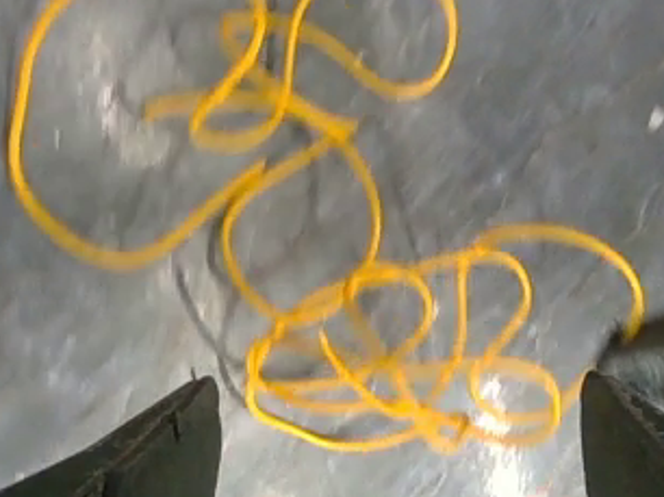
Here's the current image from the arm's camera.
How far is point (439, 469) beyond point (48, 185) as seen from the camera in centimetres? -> 7.4
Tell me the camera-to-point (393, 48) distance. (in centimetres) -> 21.2
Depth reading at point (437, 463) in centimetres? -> 25.2
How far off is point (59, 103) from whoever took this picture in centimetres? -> 17.6
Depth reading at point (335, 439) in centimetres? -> 23.1
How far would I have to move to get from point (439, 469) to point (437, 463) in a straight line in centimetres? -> 0.3
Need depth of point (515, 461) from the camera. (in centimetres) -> 26.9
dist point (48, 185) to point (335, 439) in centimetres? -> 10.1
